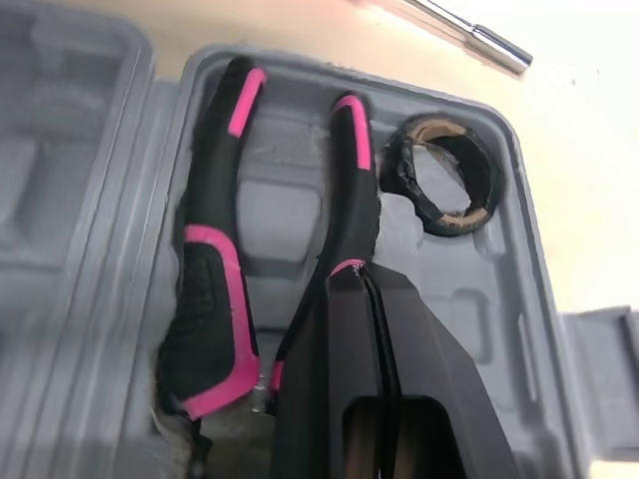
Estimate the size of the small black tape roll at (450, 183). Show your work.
Real size ~ 4.4 cm
Endpoints: (397, 132), (488, 219)
Apparent size = sqrt((488 - 397)**2 + (219 - 132)**2) = 126 px
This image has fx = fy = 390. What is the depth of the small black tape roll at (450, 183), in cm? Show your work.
Depth = focal length * real size / apparent size = 390 * 4.4 / 126 = 13.6 cm
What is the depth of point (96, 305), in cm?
8.7
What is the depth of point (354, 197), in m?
0.114
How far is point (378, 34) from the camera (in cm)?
18.9
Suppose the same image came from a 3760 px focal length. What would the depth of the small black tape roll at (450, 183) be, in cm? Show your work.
Depth = focal length * real size / apparent size = 3760 * 4.4 / 126 = 131.3 cm
